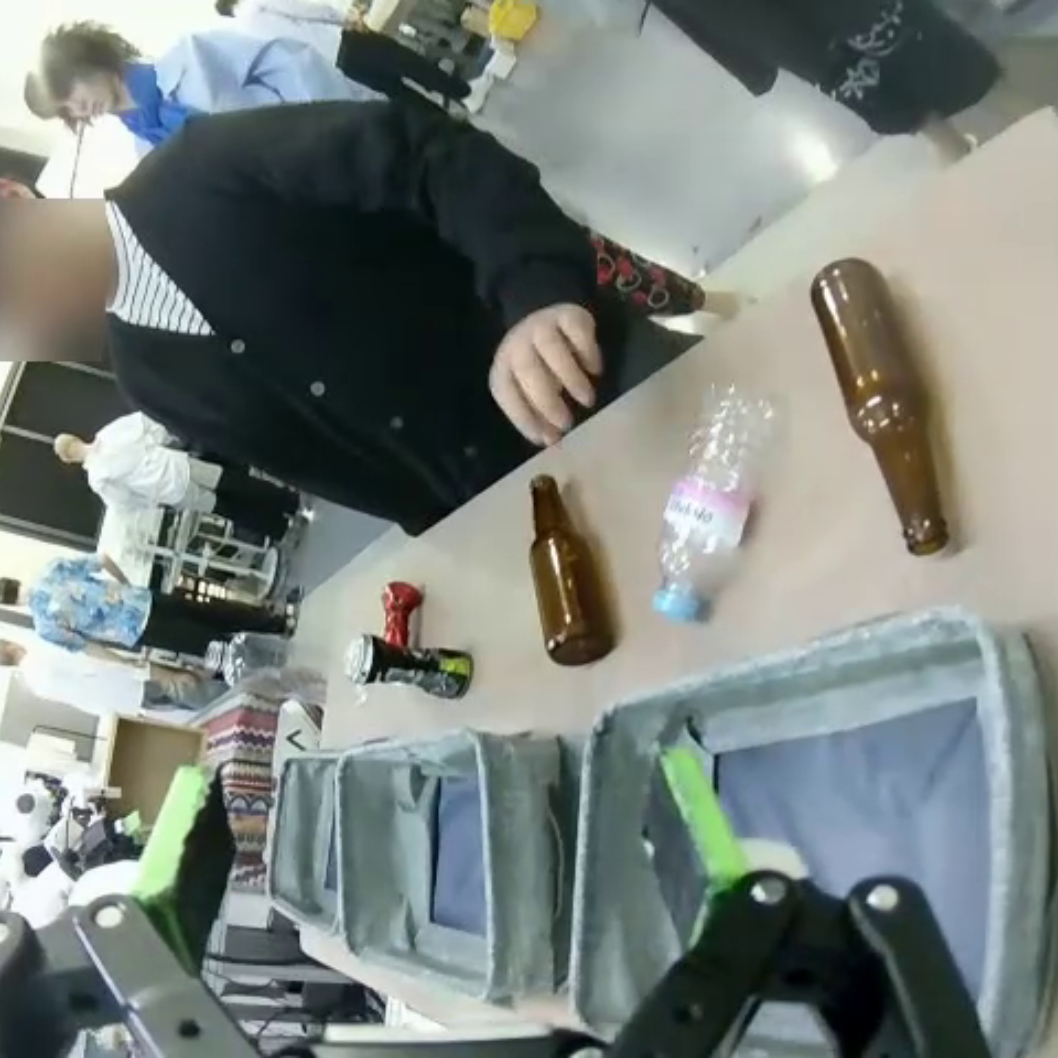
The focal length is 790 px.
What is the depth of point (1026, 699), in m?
0.27
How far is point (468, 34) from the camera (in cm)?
302.9
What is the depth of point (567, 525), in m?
0.71
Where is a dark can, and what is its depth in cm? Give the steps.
Location: (444, 673)
Opposite edges: (346, 657), (470, 676)
Size in the image = √((470 − 346)² + (676 − 657)²) = 125 px
Physical size ≈ 13.5 cm
Distance = focal length × physical size ÷ size in the image = 790 × 13.5 ÷ 125 = 85.3 cm
